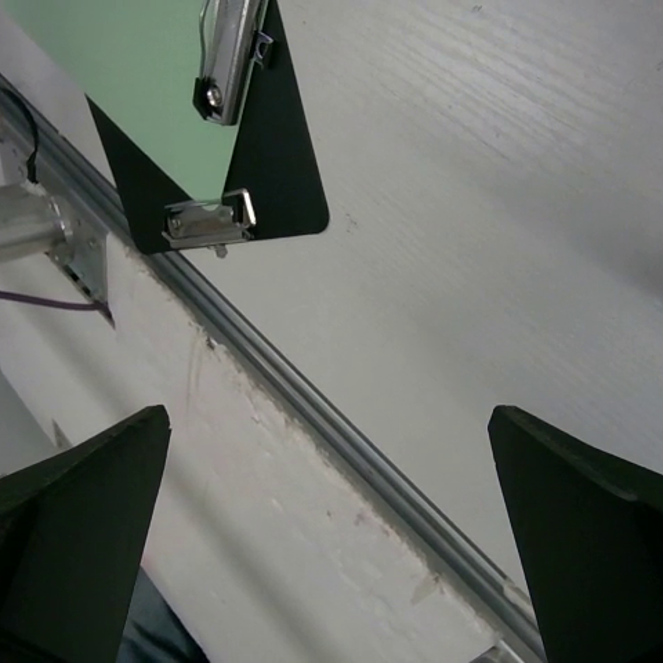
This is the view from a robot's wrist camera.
In the camera image, which side of the hand is the clipboard at (221, 173) on: right or left?
Answer:
left
to avoid bumping into the metal clip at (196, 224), should the gripper go left or right?
Answer:
right
